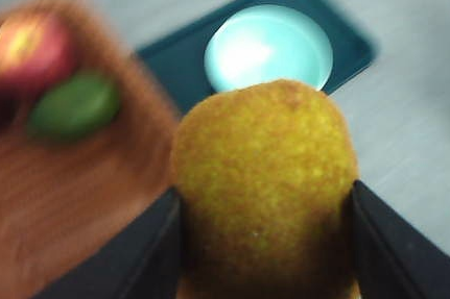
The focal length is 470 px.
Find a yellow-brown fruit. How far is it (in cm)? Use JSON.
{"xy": [266, 199], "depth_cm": 10.2}
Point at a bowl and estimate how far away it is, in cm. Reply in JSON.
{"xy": [268, 47], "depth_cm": 53.3}
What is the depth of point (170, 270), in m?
0.103
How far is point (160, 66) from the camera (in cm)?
51.6
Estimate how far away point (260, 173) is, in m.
0.104
